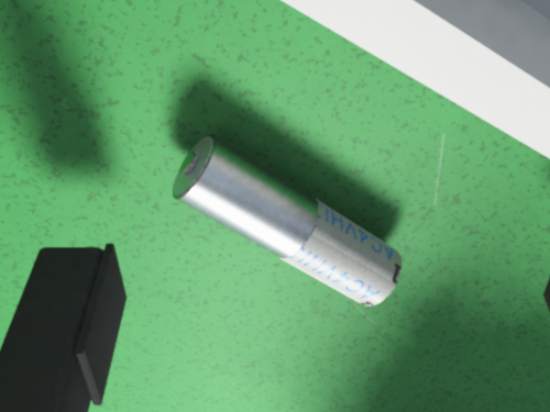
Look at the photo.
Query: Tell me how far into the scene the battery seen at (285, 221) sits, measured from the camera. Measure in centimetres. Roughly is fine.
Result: 13 centimetres
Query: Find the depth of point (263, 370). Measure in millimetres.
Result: 184 millimetres
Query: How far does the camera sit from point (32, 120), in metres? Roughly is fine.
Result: 0.13 metres
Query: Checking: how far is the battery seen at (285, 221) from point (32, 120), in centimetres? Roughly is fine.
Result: 5 centimetres
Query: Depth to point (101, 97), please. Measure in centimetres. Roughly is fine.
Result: 12 centimetres
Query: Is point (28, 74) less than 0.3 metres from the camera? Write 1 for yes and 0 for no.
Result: 1
